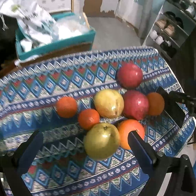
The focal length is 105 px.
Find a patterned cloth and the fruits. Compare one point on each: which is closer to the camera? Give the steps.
Patterned cloth: at (54, 81), depth ≈ 26.1 cm
Fruits: at (109, 103), depth ≈ 19.6 cm
Compare the depths: 19.6 < 26.1
Closer: fruits
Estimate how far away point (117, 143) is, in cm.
16.5
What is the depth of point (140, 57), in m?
0.33
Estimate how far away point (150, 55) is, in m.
0.34
